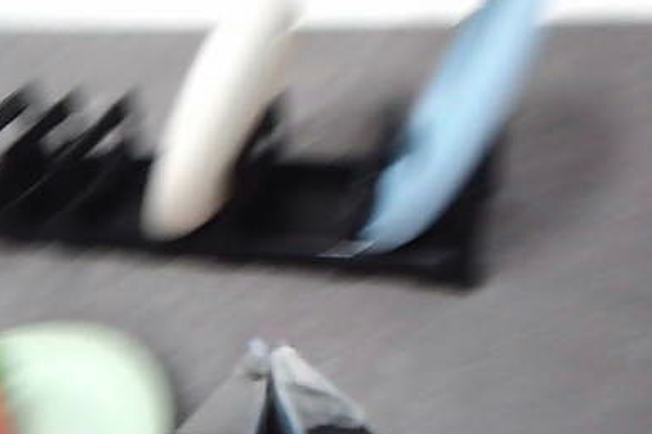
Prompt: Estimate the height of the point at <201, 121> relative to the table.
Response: 13.7 centimeters

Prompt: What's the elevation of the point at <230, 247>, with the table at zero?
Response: 1.7 centimeters

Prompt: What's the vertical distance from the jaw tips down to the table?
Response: 23.6 centimeters

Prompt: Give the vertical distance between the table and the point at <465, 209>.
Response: 6.0 centimeters

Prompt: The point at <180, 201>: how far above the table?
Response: 7.7 centimeters

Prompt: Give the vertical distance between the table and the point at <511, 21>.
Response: 17.8 centimeters

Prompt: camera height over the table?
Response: 33.6 centimeters

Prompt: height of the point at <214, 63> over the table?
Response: 16.9 centimeters

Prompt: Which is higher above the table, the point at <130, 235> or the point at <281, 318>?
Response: the point at <130, 235>

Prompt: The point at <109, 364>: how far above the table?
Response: 1.7 centimeters

